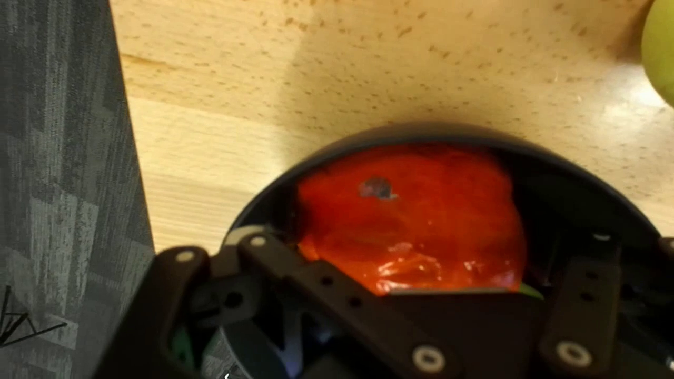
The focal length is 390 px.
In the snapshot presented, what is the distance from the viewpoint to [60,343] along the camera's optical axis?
2097 millimetres

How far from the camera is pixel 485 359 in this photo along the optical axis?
7.6cm

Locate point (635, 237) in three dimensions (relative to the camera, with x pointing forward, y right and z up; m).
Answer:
(0.116, 0.089, -0.014)

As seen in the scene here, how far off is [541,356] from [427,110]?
11.7 centimetres

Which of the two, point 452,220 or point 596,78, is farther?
point 596,78

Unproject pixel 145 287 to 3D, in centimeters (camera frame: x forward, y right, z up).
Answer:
(9.2, -4.6, -2.3)

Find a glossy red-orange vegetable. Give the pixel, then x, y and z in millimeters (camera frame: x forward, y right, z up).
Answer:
(410, 210), at (133, 25, -7)

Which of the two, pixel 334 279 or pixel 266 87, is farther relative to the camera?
pixel 266 87

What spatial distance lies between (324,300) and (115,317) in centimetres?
217.9

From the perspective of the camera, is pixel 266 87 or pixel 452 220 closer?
pixel 452 220

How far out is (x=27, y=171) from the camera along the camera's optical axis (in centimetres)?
140.8

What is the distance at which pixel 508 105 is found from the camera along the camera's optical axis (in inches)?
6.33

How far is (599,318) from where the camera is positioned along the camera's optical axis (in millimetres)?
77

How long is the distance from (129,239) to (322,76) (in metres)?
1.624

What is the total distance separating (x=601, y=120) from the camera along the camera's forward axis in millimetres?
160

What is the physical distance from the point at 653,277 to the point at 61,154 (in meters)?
1.625

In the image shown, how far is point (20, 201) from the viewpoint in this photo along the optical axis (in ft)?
4.934

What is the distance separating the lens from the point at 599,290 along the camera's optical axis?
0.085m
